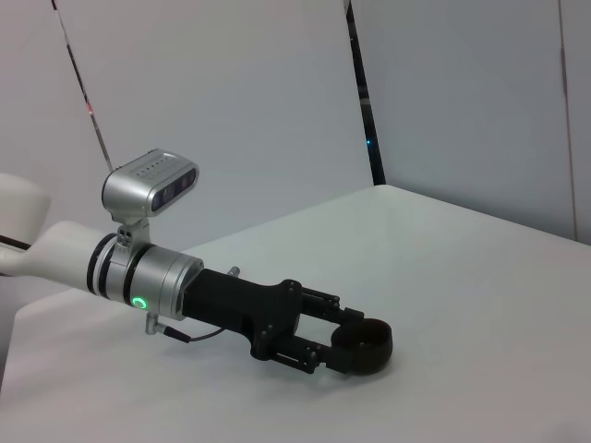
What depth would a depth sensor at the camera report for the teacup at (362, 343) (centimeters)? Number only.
49.1
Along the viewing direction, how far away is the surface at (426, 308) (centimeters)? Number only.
55.2
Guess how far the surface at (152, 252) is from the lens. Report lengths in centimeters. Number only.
48.3
